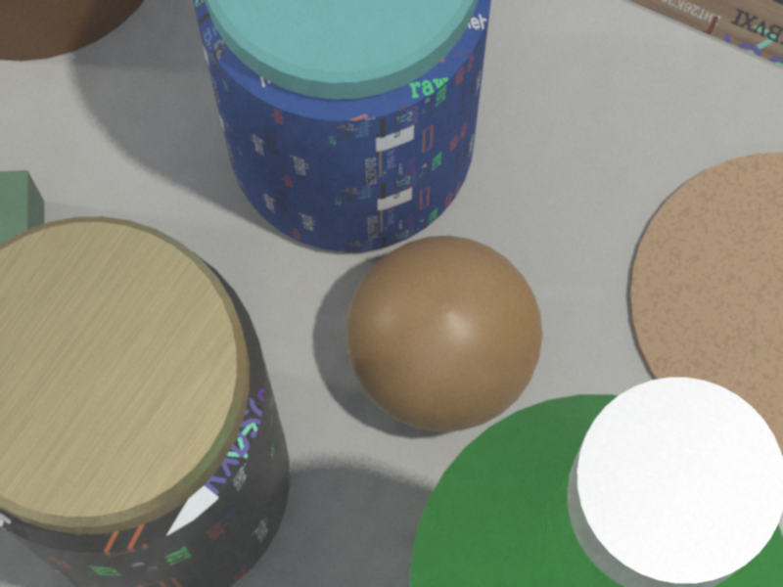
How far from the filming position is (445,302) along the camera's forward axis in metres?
0.545

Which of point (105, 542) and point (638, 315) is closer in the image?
point (105, 542)

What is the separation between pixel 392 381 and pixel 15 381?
0.135m

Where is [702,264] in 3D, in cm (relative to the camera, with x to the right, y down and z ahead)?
(9.5, -0.9, 60.3)

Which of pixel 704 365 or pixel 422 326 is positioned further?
pixel 704 365

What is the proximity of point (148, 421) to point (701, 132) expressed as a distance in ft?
0.801

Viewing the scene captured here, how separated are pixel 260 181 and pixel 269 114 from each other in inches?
2.62

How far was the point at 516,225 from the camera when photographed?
611 mm

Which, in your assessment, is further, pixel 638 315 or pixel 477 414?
pixel 638 315

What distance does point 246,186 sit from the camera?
591 mm

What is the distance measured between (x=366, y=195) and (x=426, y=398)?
0.059m

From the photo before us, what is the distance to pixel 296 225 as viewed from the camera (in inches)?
23.13

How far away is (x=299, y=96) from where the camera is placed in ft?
1.607

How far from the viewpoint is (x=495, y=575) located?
362 millimetres

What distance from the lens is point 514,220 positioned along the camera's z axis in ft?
2.005

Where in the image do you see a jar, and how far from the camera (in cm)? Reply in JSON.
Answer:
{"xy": [133, 410], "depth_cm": 44.5}

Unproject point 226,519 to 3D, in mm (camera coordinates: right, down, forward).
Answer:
(-41, 56, 488)

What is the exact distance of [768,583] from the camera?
379mm
